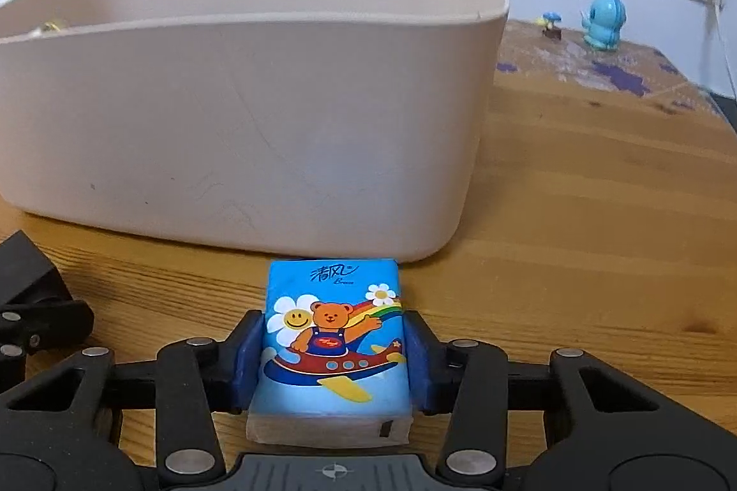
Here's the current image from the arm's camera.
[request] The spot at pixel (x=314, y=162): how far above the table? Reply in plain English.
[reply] It's 65 millimetres up.
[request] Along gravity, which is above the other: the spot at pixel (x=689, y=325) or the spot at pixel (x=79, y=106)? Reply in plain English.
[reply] It's the spot at pixel (x=79, y=106).
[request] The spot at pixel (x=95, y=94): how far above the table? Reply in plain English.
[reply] It's 93 millimetres up.
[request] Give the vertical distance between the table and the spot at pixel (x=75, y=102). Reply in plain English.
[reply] Its height is 89 millimetres.
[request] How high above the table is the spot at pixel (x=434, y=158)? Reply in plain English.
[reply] It's 66 millimetres up.
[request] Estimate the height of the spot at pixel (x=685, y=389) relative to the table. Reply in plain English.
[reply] Its height is 0 millimetres.
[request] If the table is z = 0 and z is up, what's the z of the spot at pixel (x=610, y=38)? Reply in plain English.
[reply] Its height is 16 millimetres.
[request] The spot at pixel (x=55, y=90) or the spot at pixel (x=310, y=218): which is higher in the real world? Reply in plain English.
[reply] The spot at pixel (x=55, y=90) is higher.
